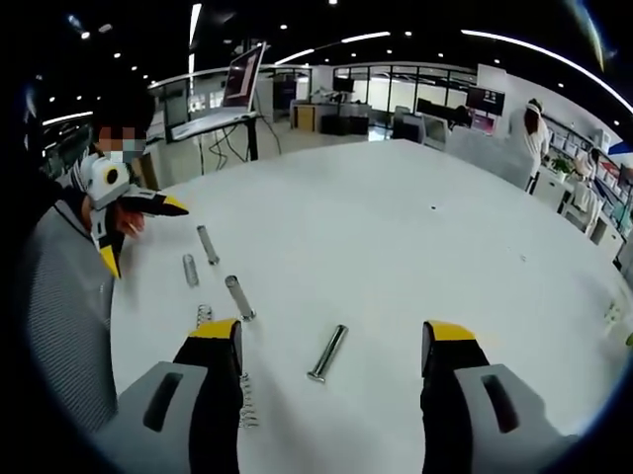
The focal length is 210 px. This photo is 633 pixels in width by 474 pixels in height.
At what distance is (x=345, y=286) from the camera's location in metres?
0.235

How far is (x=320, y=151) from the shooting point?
707 mm

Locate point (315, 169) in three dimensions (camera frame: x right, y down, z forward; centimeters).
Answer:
(-2.7, -17.5, 55.0)

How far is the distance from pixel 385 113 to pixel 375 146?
4.726 metres

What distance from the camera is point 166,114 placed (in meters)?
3.380

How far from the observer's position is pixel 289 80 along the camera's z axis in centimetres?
452.9

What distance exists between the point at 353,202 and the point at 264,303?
0.263m

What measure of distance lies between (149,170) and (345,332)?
222.2cm

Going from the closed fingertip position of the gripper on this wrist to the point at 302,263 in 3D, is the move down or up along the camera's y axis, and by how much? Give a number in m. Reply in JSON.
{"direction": "up", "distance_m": 0.024}

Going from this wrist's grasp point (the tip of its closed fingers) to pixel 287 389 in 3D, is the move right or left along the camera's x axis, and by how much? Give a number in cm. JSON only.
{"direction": "left", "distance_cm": 3.6}

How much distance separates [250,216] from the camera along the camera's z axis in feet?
1.156

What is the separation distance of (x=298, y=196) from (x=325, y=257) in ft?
0.620

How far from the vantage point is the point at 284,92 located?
4.608m

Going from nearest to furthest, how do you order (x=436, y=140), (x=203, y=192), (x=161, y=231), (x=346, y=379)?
(x=346, y=379)
(x=161, y=231)
(x=203, y=192)
(x=436, y=140)

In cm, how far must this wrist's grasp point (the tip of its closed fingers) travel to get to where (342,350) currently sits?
6.7

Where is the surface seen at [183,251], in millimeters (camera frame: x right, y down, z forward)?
(-221, 28, 274)

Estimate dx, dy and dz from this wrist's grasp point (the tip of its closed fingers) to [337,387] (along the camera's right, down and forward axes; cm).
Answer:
(0.7, 6.9, 1.6)

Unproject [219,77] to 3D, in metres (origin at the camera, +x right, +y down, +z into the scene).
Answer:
(-2.675, -3.960, 3.682)

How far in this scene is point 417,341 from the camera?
0.175 m

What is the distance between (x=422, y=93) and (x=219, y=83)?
16.643 feet

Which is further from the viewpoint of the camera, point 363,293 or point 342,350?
point 363,293

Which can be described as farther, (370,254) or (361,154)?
(361,154)

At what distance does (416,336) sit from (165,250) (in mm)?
376

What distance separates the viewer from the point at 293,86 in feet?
15.088

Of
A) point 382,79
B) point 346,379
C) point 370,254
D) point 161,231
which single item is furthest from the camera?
point 382,79

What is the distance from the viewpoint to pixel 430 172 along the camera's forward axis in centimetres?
59.8
